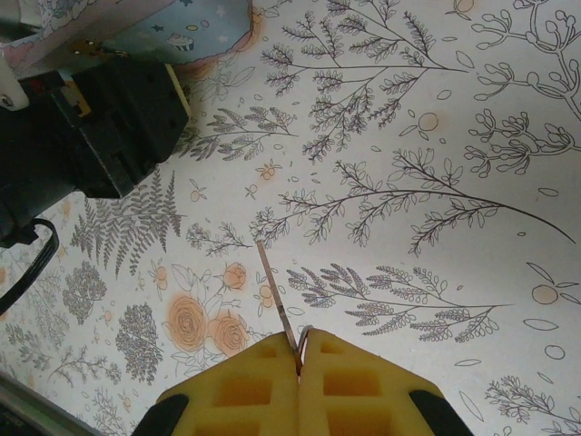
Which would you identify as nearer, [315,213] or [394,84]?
[394,84]

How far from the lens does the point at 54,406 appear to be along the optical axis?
34.8cm

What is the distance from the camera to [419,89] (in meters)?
0.17

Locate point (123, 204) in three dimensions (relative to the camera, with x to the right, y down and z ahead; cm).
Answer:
(-14.3, -1.1, 29.7)

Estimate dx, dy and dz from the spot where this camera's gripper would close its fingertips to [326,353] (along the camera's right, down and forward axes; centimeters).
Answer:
(0.6, -0.5, -1.4)

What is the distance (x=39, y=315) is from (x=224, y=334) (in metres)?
0.26

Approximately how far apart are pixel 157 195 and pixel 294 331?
151 millimetres

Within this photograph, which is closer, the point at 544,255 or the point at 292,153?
the point at 544,255

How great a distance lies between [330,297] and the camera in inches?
7.61

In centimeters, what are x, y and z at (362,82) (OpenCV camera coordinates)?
(3.7, -7.2, 18.8)

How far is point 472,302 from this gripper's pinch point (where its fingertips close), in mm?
101

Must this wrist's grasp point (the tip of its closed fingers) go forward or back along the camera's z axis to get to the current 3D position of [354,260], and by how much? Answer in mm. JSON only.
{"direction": "forward", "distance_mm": 94}

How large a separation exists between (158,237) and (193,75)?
0.12 m

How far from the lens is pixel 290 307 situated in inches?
8.14

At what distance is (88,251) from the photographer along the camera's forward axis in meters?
0.32

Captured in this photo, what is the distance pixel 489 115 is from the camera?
0.16 metres

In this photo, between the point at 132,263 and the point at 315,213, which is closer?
the point at 315,213

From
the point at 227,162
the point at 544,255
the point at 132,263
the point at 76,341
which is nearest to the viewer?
the point at 544,255

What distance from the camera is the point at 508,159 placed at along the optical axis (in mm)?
151

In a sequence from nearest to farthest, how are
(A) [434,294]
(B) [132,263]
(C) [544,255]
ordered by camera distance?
(C) [544,255] < (A) [434,294] < (B) [132,263]

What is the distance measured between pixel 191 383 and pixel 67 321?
13.53 inches

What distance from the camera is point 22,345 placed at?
0.39m

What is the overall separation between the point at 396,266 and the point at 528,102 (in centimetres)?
9.2

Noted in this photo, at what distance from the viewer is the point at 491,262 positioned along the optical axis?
6.04 inches

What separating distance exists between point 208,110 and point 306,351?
0.21 m

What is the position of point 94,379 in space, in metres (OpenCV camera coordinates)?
(-0.176, 0.143, 0.312)

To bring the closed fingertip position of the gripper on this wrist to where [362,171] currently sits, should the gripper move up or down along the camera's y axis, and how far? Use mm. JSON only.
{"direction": "up", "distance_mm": 60}
